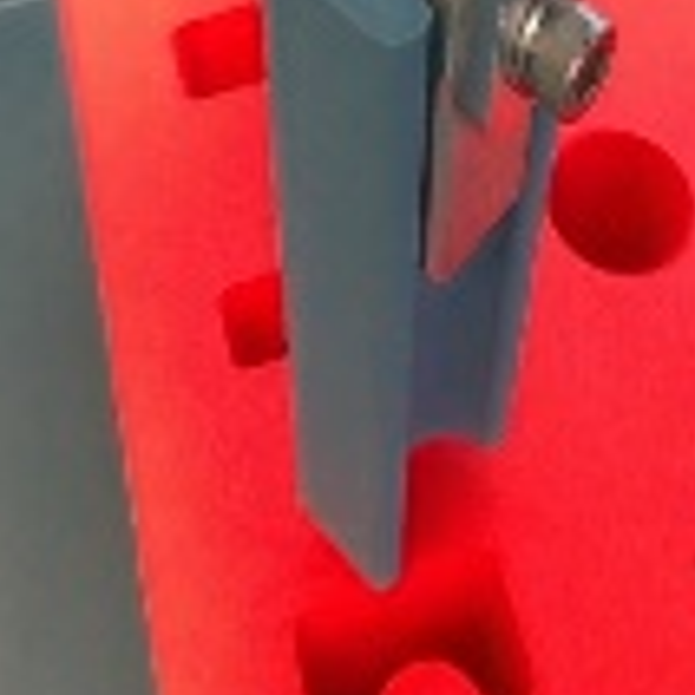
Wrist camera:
Input: I wonder if the spot at (245, 134) is further away from the camera than the spot at (468, 357). (Y/N)
Output: Y.
Input: Checking: how far is the spot at (613, 311) from my camera right now (cm)?
Output: Roughly 22.9 centimetres.
Input: quick check: the spot at (593, 586) or the spot at (317, 147) closer to cam?
Output: Looks like the spot at (317, 147).
Input: Depth ordering question: the spot at (357, 199) in front of the spot at (160, 304) relative to the camera? (Y/N)
Output: Y.
Input: Distance of the spot at (468, 357) relative to the spot at (593, 586) (cm)?
Output: It's about 4.6 centimetres.
Input: Distance of the spot at (357, 199) relative to the spot at (245, 134) (cm)?
Output: It's about 12.9 centimetres.
